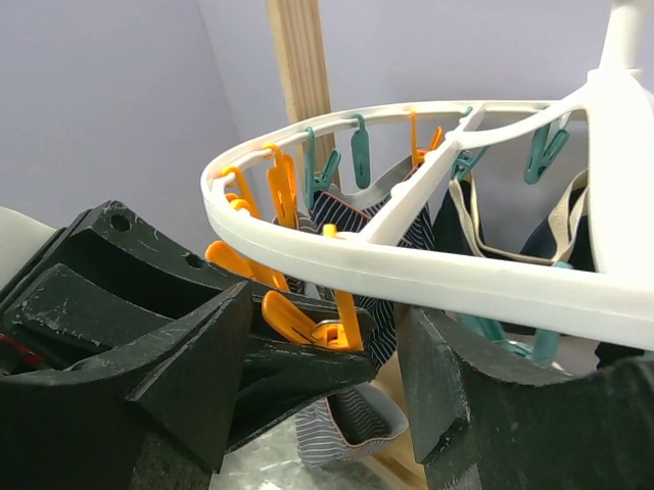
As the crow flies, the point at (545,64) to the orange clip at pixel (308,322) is 35 centimetres.
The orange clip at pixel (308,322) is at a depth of 17 centimetres.
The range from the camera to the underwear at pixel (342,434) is 35 centimetres.
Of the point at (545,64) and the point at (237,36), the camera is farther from the point at (237,36).
